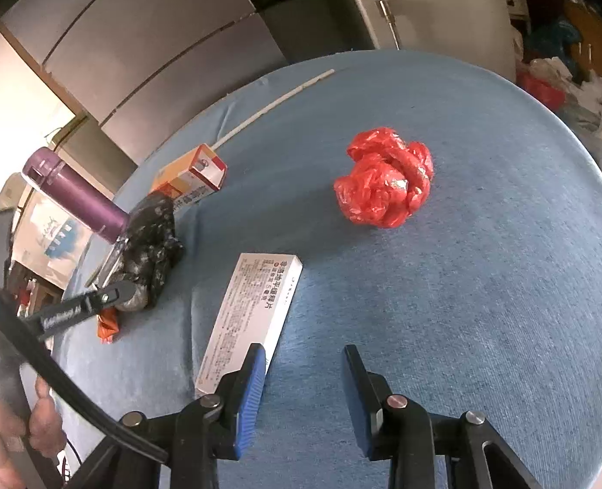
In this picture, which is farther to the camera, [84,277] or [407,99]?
[84,277]

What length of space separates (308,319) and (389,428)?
0.108 m

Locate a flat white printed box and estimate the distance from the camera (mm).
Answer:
(248, 318), 170 mm

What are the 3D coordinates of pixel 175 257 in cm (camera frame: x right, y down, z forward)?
(-13.3, 1.1, 26.0)

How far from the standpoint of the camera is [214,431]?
0.062 m

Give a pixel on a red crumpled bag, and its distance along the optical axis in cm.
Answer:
[385, 182], 14.5 cm

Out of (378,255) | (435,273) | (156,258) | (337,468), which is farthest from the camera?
(156,258)

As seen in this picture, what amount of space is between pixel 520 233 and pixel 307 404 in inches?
7.20

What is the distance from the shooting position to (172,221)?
0.256m

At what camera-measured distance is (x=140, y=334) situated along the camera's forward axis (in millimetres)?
232

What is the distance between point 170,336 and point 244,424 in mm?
176

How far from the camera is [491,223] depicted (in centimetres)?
15.1

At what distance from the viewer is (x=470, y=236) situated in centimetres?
15.4

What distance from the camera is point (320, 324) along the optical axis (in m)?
0.164

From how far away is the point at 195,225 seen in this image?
285 millimetres

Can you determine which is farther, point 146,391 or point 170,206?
point 170,206

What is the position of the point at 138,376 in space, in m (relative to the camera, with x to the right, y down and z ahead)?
(-0.163, 0.125, 0.203)

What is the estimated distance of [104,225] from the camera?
1.199ft

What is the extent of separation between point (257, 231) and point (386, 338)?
144 millimetres
